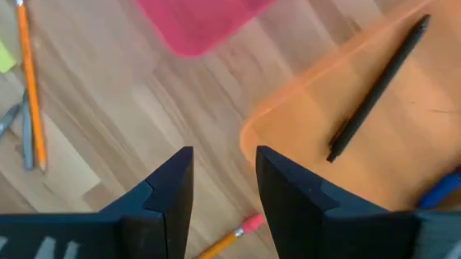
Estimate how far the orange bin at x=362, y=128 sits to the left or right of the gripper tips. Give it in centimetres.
14.0 cm right to line up with the orange bin at x=362, y=128.
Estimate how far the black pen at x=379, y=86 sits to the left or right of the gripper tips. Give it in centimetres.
14.6 cm right to line up with the black pen at x=379, y=86.
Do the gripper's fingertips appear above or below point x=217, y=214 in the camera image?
The gripper's fingertips appear above point x=217, y=214 in the camera image.
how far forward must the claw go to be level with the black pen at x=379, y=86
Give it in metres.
Close to 0.132 m.
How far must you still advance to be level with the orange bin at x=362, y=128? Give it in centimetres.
13.2 cm.
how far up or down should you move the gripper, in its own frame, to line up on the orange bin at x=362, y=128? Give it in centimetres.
In the gripper's own frame, the vertical correction needed to align with the orange bin at x=362, y=128 is 4.7 cm down.
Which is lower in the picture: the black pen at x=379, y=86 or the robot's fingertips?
In the picture, the robot's fingertips appear lower than the black pen at x=379, y=86.
